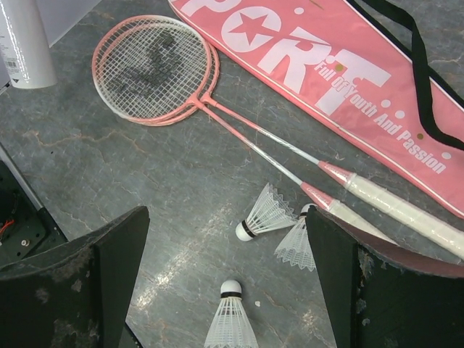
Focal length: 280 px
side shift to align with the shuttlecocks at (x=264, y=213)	4.5 cm to the right.
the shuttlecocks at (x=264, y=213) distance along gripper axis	10.9 cm.
